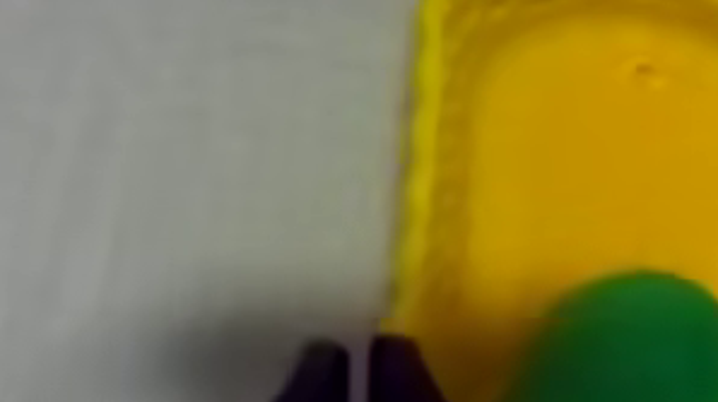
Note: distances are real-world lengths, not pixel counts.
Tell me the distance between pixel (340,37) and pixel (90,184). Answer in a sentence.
The real-world distance between pixel (340,37) and pixel (90,184) is approximately 9.7 cm.
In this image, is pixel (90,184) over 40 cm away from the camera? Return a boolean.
False
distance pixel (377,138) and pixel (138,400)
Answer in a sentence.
As the crow flies, pixel (377,138) to pixel (138,400) is 11.3 cm.
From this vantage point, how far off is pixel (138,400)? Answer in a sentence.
Looking through the camera, pixel (138,400) is about 27.6 cm away.
